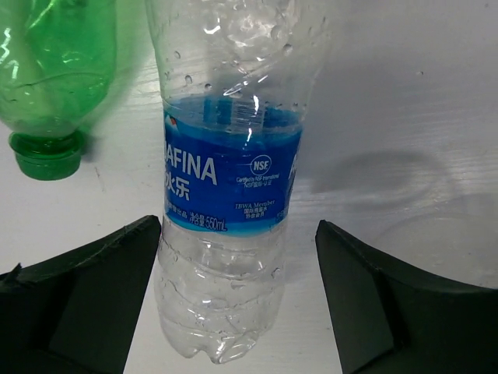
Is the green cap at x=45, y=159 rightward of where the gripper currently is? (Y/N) N.
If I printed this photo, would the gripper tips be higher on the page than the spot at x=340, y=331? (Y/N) Y.
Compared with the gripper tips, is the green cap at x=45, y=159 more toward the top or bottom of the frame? Top.
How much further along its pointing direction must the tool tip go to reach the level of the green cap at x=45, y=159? 0.027 metres.
